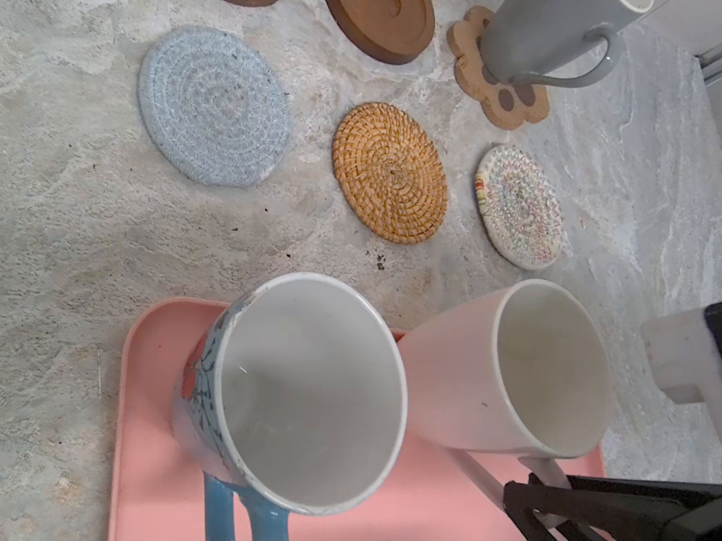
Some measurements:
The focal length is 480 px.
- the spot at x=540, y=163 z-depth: 52.7 centimeters
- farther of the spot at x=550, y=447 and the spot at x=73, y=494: the spot at x=550, y=447
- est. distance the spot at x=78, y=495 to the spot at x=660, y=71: 81.5 centimeters
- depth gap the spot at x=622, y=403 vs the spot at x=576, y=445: 23.4 centimeters
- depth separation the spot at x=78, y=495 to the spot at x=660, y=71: 55.7 centimeters
